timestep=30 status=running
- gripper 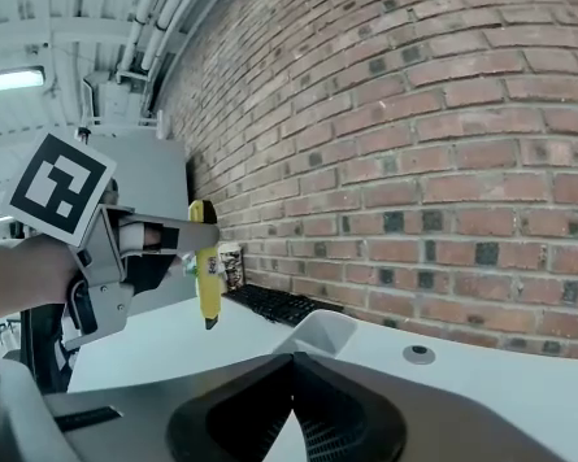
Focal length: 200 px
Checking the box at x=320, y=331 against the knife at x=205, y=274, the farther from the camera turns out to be the box.
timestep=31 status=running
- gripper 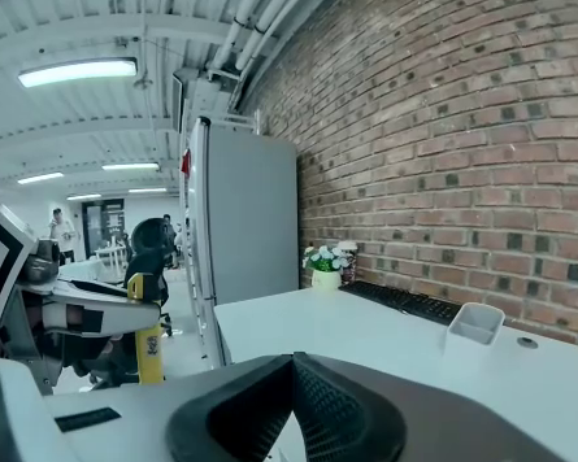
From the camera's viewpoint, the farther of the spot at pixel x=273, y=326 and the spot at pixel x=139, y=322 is the spot at pixel x=273, y=326.
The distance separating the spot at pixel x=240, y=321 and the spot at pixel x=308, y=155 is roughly 0.950m.
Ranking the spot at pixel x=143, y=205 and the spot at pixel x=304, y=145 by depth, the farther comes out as the spot at pixel x=143, y=205.
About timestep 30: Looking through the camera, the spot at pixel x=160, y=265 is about 0.189m away.
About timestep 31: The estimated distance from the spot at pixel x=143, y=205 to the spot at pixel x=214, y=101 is 2.907m.
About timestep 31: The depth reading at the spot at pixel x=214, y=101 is 2.098m.
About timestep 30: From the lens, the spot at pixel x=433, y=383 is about 0.191m away.
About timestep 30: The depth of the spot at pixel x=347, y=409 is 0.054m.
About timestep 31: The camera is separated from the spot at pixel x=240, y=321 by 0.504m.
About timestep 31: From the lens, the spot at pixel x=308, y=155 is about 1.111m away.
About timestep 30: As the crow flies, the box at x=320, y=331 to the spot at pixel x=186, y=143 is 1.291m.
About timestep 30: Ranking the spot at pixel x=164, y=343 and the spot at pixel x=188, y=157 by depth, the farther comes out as the spot at pixel x=188, y=157.
